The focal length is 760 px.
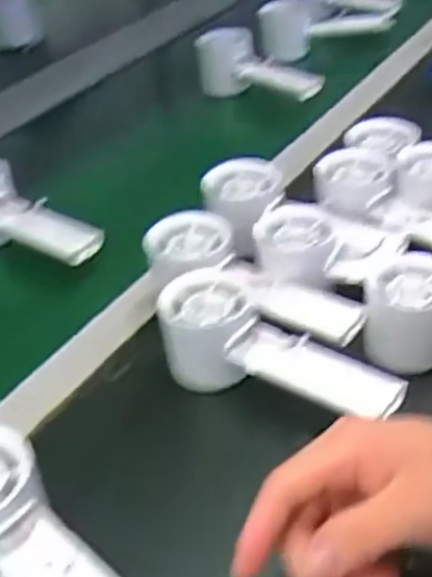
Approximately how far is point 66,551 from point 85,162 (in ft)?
2.124

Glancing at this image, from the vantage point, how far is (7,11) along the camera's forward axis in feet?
3.766

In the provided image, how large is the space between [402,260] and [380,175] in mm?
116

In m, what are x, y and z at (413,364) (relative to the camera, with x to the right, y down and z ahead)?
(0.128, 0.049, 0.480)

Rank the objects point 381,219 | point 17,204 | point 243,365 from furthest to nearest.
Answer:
point 17,204, point 381,219, point 243,365

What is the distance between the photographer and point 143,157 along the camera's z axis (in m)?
0.951

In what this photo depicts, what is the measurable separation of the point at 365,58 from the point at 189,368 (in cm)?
64.7

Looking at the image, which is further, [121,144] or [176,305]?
[121,144]

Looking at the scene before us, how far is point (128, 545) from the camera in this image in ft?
1.635

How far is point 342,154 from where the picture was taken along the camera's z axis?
606 mm

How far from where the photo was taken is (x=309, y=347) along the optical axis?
45.3cm

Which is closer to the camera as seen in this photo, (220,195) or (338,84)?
(220,195)

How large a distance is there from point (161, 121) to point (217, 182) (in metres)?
0.340

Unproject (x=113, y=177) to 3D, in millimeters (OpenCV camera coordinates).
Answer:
(-126, -136, 969)

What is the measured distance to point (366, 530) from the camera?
0.300 m

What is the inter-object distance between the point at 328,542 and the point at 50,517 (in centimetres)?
15.0

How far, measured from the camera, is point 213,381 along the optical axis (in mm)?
478

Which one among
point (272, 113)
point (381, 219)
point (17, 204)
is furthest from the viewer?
point (272, 113)

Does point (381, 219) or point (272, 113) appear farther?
point (272, 113)

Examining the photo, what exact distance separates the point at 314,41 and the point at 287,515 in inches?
29.21

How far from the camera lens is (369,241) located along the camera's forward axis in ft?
1.812

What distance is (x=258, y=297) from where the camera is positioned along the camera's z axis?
1.634 ft

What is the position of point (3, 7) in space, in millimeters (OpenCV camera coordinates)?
(-299, -396, 1139)
